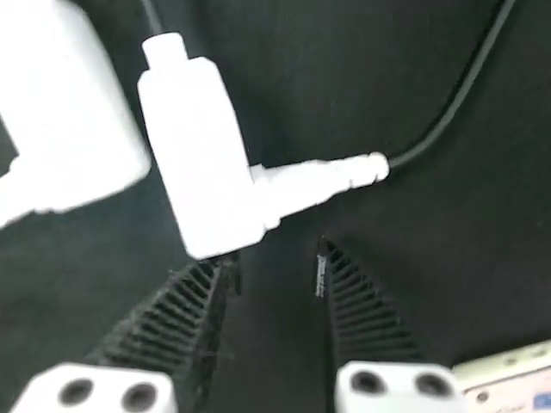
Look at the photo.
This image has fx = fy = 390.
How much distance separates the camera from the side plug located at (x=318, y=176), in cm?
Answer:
Estimated at 10.5 cm.
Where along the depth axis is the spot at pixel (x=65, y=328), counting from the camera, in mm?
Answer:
Somewhere near 133 mm.
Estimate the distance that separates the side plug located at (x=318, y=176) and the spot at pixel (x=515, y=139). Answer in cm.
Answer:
Somewhere around 7.4 cm.
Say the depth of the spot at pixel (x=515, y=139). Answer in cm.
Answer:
It's about 13.0 cm away.
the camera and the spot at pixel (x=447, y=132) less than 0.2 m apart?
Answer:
Yes.
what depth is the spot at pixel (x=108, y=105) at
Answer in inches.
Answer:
Looks like 3.8 in.
